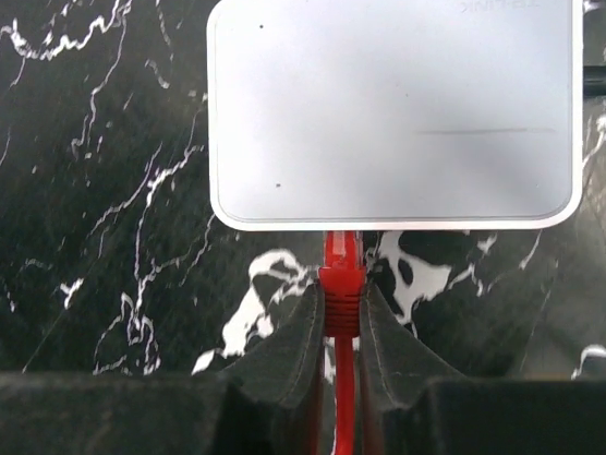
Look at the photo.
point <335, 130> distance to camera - 4.8 inches
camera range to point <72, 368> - 8.8 inches
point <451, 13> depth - 4.2 inches
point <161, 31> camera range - 7.2 inches
